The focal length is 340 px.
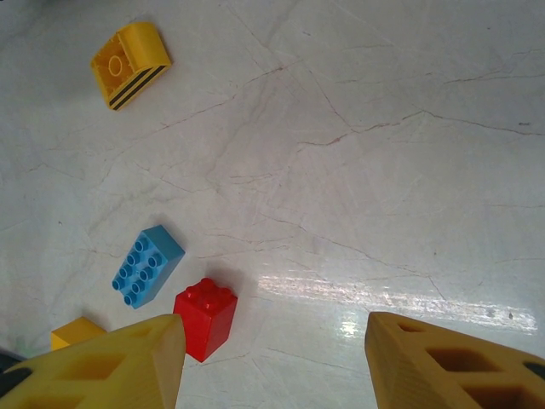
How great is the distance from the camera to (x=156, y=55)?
0.220m

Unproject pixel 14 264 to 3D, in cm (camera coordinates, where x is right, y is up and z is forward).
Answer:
(-29.7, -6.9, 38.6)

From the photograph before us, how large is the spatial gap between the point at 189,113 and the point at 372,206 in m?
0.138

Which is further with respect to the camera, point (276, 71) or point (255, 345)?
point (255, 345)

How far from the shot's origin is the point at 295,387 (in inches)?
9.15

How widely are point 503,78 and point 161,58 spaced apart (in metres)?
0.196

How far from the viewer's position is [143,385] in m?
0.066

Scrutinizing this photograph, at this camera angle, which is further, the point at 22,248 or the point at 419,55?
the point at 22,248

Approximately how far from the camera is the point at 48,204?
332 mm

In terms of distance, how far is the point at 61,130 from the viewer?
301 millimetres

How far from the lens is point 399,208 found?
179 millimetres

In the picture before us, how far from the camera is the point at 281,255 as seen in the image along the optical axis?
0.218m

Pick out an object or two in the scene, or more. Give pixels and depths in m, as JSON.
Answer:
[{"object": "blue lego", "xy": [146, 264], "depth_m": 0.253}, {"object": "black-striped yellow lego", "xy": [130, 64], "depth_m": 0.218}, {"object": "red lego", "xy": [205, 317], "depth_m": 0.216}]

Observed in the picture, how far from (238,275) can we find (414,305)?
11.6cm

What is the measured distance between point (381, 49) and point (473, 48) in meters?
0.041

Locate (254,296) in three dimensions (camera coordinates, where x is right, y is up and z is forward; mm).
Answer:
(-10, -64, 234)

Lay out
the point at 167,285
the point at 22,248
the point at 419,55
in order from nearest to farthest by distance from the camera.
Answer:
the point at 419,55 → the point at 167,285 → the point at 22,248

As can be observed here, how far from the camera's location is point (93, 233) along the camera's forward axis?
30.6 cm
